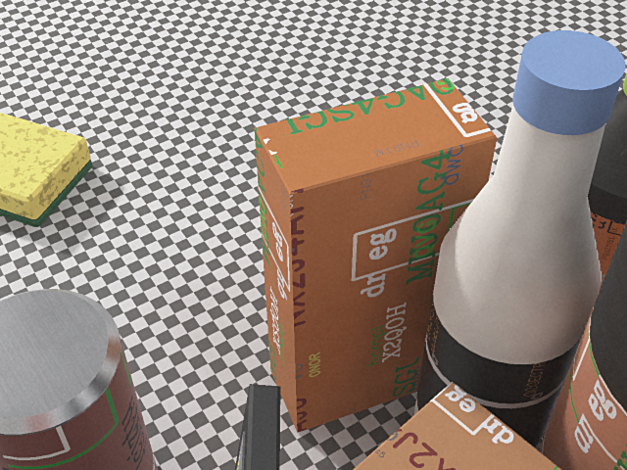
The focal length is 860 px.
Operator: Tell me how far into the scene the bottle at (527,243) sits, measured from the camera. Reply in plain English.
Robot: The camera is 0.292 m from the bottle at (527,243).
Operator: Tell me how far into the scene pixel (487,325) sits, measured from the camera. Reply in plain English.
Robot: The camera is 0.312 m from pixel (487,325).
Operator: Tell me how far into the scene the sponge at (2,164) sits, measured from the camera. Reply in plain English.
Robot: The camera is 0.532 m from the sponge at (2,164).
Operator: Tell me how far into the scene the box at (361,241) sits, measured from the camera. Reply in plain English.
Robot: The camera is 0.344 m from the box at (361,241).
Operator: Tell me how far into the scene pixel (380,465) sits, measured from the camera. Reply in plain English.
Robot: The camera is 0.291 m from pixel (380,465).
